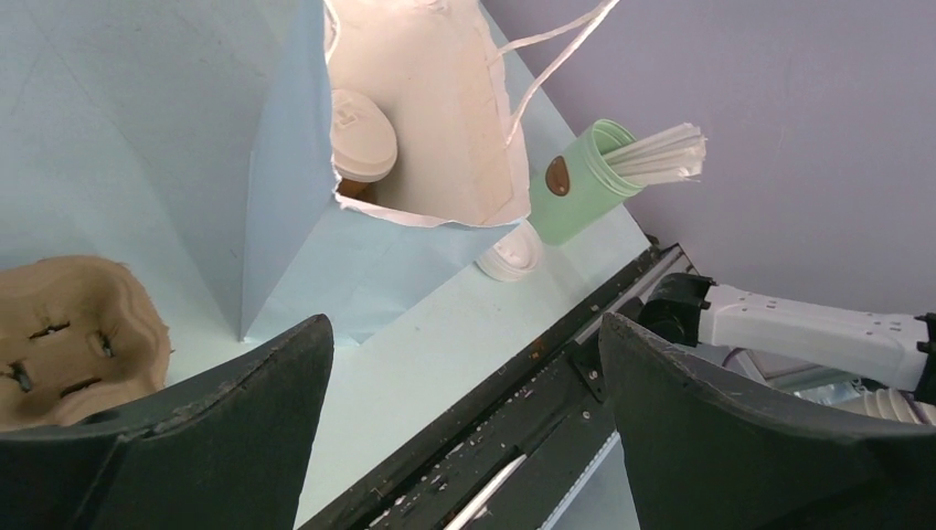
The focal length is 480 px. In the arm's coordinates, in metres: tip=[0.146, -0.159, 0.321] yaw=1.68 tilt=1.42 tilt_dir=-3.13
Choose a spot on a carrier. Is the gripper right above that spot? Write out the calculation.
Carrier: pixel (66, 331)
Spot straight below the gripper: (268, 453)
Error right in the image ≈ -0.151 m
Error up in the image ≈ 0.062 m
Image right, in the arm's axes = (cos(yaw), sin(yaw)) = (cos(1.68), sin(1.68)) = (-0.109, 0.994)
Image up, in the arm's axes = (-sin(yaw), cos(yaw)) = (-0.994, -0.109)
Move = error right · image right + error up · image up = -0.151 · (-0.109, 0.994) + 0.062 · (-0.994, -0.109) = (-0.045, -0.157) m
Target = tip + move = (0.146, -0.159) + (-0.045, -0.157) = (0.101, -0.316) m
Distance to move = √((-0.045)² + (-0.157)²) = 0.163 m
Lined up (within 0.02 m)? 0.163 ≥ 0.02, so no
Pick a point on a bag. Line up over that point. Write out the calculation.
Bag: pixel (289, 211)
Spot straight below the gripper: (268, 453)
Error right in the image ≈ -0.043 m (measured in the arm's xy plane; from this camera angle, the point appears right of the landing spot)
Error up in the image ≈ 0.120 m
Image right, in the arm's axes = (cos(yaw), sin(yaw)) = (cos(1.68), sin(1.68)) = (-0.109, 0.994)
Image up, in the arm's axes = (-sin(yaw), cos(yaw)) = (-0.994, -0.109)
Move = error right · image right + error up · image up = -0.043 · (-0.109, 0.994) + 0.120 · (-0.994, -0.109) = (-0.115, -0.056) m
Target = tip + move = (0.146, -0.159) + (-0.115, -0.056) = (0.031, -0.215) m
Distance to move = √((-0.115)² + (-0.056)²) = 0.128 m
Lined up before the move (within 0.02 m)? 0.128 ≥ 0.02, so no
